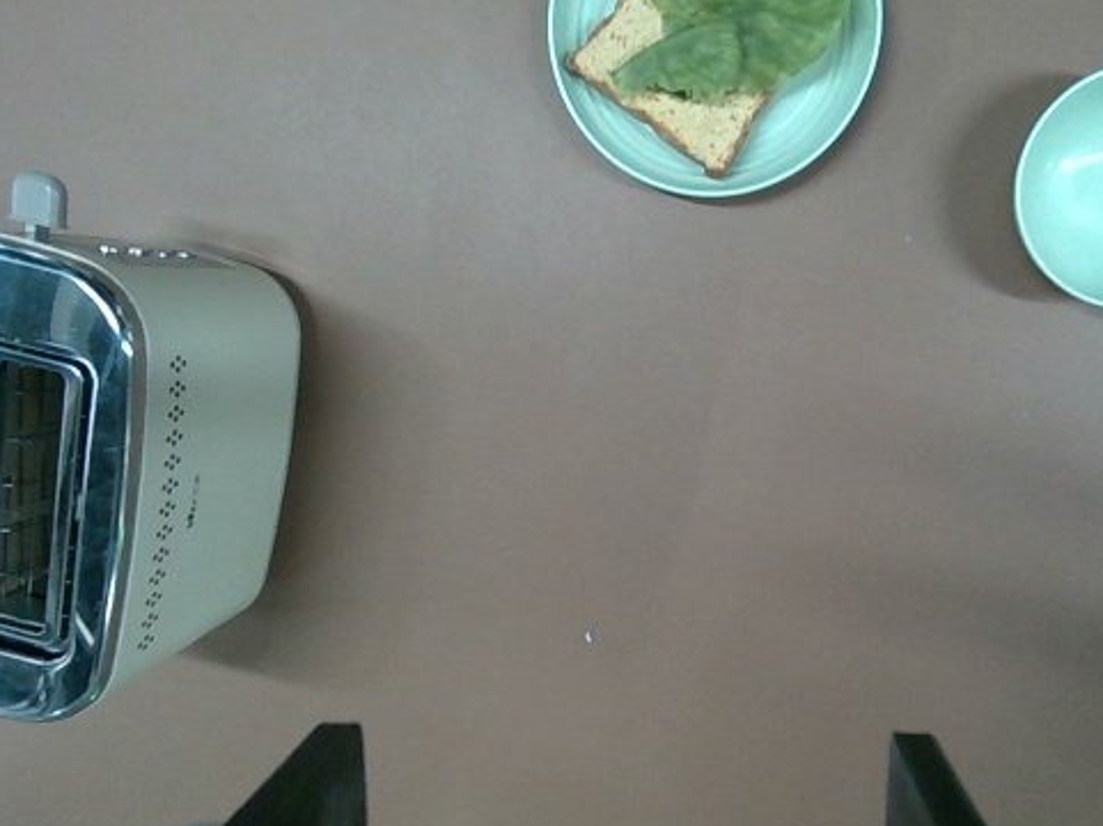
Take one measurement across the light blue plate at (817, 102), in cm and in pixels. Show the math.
Physical size ≈ 19.9 cm
Edges: (549, 40), (879, 40)
Size in pixels = 879 − 549 = 330 px
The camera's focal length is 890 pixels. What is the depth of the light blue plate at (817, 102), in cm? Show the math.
Distance from the camera = focal length × physical size / size in pixels = 890 × 19.9 / 330 = 53.7 cm
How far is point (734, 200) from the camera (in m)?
0.56
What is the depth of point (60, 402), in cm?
44.6
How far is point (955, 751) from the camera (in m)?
0.61
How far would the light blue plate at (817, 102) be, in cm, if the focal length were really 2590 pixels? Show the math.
Distance from the camera = focal length × physical size / size in pixels = 2590 × 19.9 / 330 = 156.2 cm
